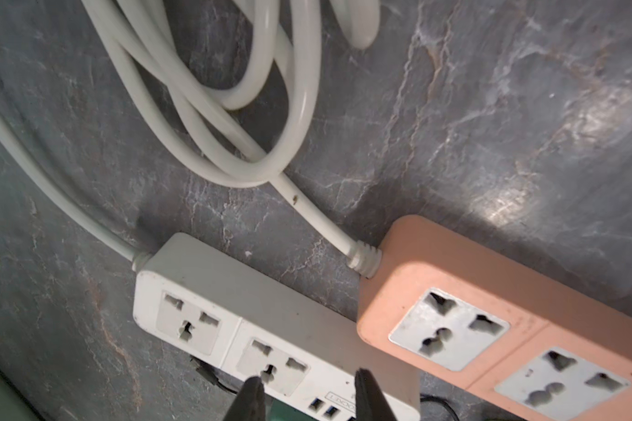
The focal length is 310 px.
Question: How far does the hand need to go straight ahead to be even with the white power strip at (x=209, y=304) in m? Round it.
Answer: 0.06

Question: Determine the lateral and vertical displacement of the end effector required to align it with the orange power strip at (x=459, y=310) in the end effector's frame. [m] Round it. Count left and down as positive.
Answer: [-0.06, -0.01]

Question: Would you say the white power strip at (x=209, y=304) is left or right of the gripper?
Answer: left

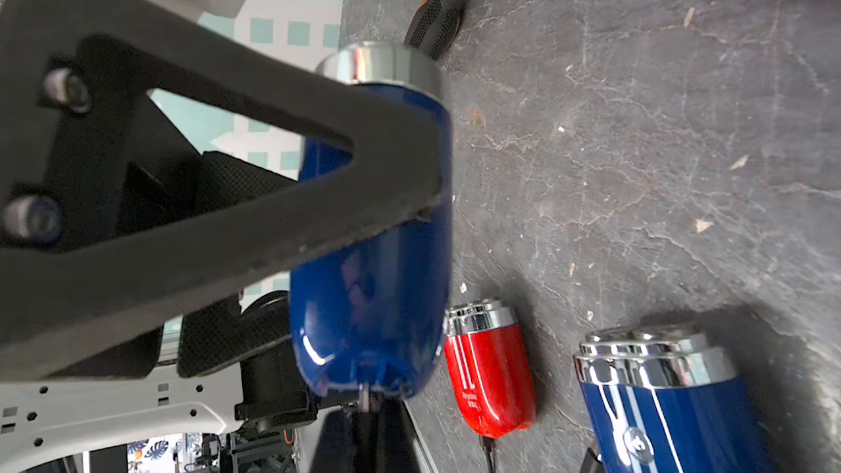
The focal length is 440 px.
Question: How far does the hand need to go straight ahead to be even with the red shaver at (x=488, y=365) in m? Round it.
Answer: 0.12

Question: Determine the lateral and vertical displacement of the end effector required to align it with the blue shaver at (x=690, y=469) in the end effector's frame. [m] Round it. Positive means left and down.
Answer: [-0.11, 0.05]

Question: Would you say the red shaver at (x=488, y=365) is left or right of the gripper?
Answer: right

